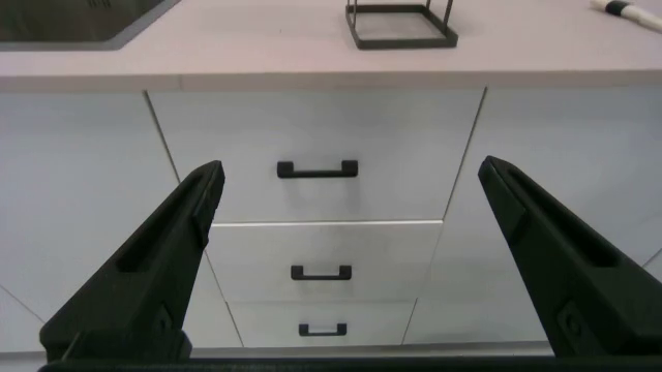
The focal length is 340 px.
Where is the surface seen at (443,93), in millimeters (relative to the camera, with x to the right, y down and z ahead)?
(127, -110, 379)

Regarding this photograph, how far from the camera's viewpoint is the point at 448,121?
15.91 inches

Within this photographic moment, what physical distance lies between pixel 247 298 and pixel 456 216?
1.325ft

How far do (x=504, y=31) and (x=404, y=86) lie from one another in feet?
0.637

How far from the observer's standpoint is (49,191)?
0.457 metres

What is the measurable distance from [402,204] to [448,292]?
26.9cm

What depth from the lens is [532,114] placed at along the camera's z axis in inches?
15.79

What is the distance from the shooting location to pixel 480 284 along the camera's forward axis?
638mm

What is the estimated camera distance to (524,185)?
0.110 meters

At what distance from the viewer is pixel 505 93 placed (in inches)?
15.02

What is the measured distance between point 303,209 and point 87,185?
0.954 ft

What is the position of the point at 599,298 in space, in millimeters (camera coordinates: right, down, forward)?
(58, 23, 73)

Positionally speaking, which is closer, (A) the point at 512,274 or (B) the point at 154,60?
(B) the point at 154,60

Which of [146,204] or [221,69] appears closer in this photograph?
[221,69]

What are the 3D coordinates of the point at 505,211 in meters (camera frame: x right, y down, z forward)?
(0.059, 0.007, 0.113)

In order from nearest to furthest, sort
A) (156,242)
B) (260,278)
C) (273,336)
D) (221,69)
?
1. (156,242)
2. (221,69)
3. (260,278)
4. (273,336)

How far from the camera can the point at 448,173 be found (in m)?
0.456

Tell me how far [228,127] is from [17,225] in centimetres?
37.8

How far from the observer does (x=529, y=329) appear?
2.533 feet

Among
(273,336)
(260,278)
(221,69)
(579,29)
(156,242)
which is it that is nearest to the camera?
(156,242)

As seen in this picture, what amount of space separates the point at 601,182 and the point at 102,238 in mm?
746

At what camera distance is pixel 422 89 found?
374 millimetres

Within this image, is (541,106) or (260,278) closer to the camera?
(541,106)
